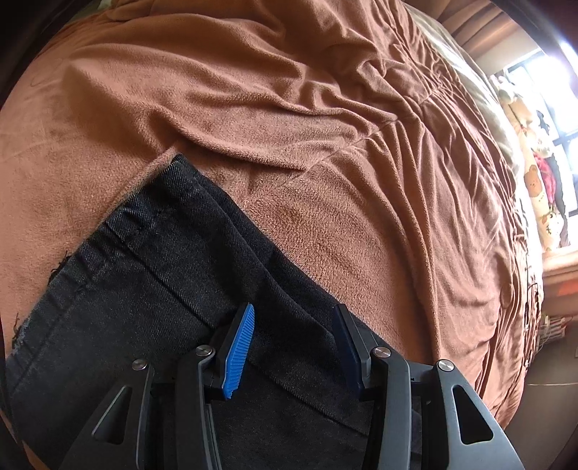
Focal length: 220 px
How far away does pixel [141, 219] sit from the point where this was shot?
3.7 inches
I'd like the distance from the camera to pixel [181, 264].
3.9 inches
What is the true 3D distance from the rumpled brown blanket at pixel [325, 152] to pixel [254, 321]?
5.1 inches
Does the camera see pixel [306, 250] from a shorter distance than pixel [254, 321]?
Nope
